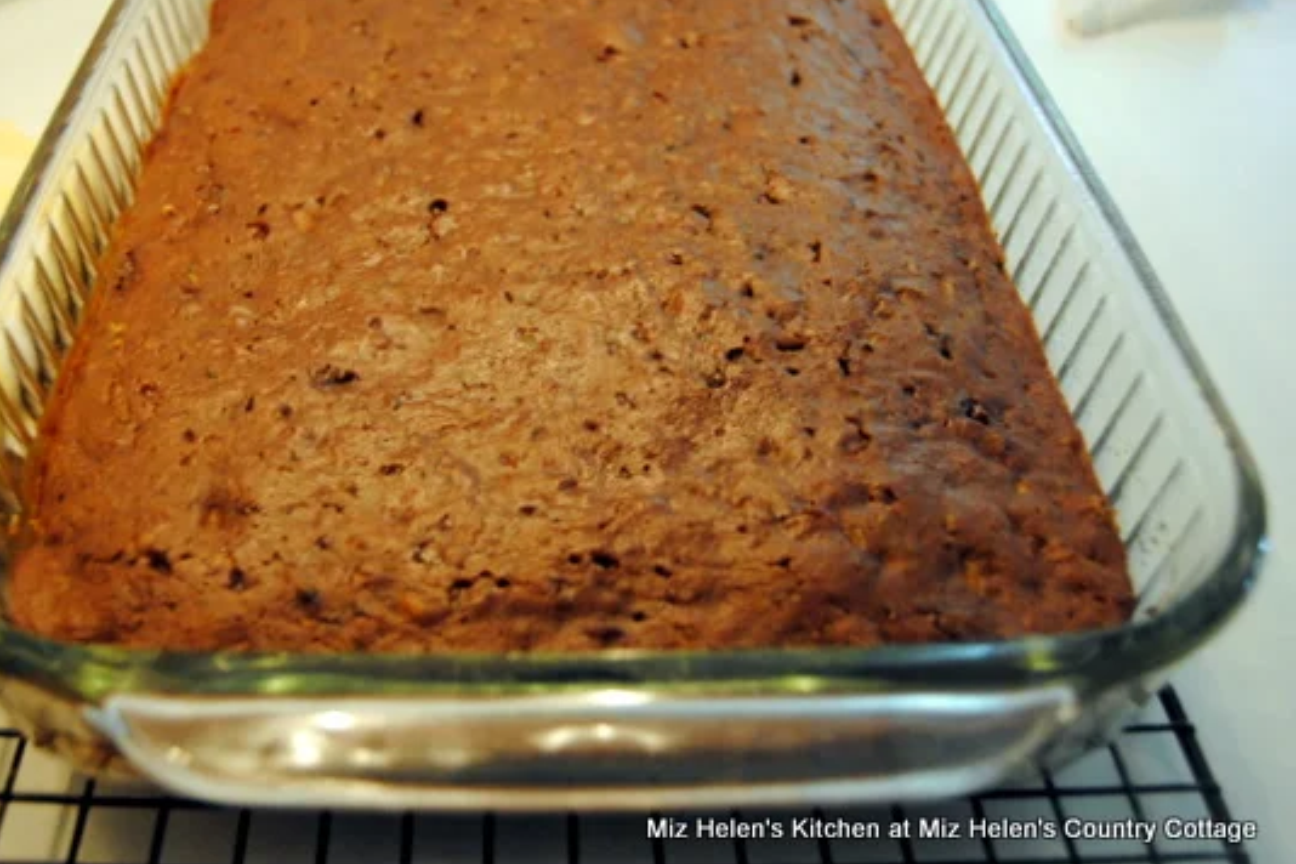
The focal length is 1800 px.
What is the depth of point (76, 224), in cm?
40.0
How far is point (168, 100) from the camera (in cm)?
44.5
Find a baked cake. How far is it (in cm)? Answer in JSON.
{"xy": [554, 331], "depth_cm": 37.3}
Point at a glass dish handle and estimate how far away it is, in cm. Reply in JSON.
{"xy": [583, 746], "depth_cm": 30.1}
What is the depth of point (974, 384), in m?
0.374
